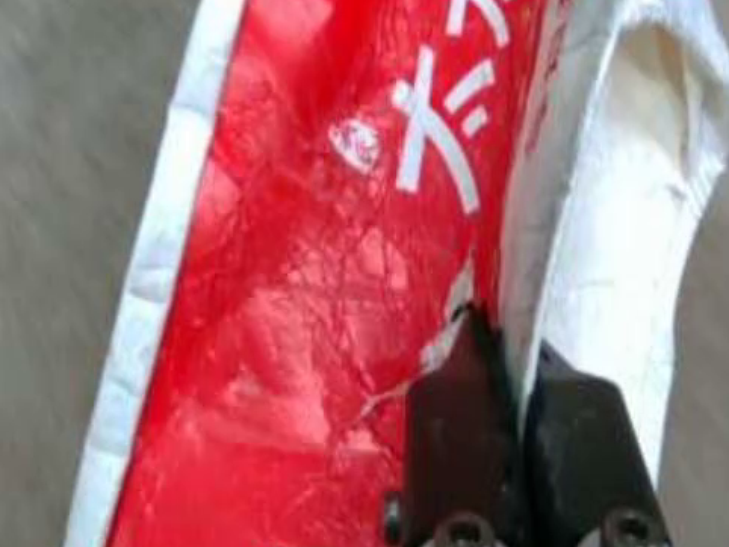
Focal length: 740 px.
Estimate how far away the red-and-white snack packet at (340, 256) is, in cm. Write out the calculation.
True size: about 10.4 cm
Endpoints: (144, 211), (672, 333)
Size in the image = sqrt((672 - 144)^2 + (333 - 211)^2) = 542 px
Depth = focal length * true size / size in the image = 740 * 10.4 / 542 = 14.2 cm
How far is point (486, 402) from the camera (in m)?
0.12
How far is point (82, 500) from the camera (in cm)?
13.3
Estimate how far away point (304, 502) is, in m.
0.14
